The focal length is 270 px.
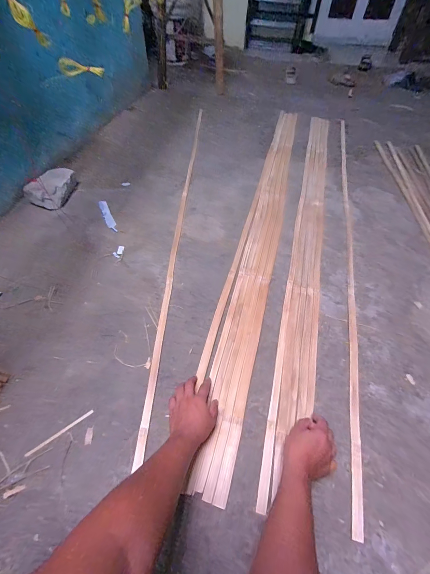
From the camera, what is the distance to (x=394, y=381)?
69.5 cm

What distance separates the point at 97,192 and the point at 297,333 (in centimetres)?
97.0

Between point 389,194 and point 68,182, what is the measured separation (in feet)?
4.597

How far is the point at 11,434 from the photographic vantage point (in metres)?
0.631

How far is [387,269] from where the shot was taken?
945 mm

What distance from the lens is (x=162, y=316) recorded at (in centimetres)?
79.9

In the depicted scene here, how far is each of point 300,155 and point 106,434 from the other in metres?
1.430

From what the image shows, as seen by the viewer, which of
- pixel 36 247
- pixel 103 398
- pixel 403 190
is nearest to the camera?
pixel 103 398

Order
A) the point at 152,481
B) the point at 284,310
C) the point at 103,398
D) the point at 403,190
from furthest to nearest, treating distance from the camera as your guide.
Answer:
the point at 403,190 → the point at 284,310 → the point at 103,398 → the point at 152,481

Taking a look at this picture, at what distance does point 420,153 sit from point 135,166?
144.2 centimetres

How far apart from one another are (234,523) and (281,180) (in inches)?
48.10

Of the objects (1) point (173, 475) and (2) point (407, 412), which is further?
(2) point (407, 412)

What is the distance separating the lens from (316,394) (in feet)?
2.220

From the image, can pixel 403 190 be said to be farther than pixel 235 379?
Yes

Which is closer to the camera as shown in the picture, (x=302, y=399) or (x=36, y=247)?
(x=302, y=399)

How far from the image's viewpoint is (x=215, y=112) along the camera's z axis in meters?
1.805

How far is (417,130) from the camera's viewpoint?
5.212 ft

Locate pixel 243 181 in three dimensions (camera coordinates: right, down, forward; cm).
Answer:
(13.9, -51.0, 130.7)

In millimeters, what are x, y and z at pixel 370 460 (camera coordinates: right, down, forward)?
(339, 378, 587)

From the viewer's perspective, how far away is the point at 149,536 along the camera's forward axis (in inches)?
12.00

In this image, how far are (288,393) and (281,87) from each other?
2594mm

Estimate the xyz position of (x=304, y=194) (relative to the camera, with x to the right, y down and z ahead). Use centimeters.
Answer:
(39.1, -40.4, 117.3)

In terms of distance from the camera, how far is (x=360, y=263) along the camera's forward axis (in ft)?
3.071
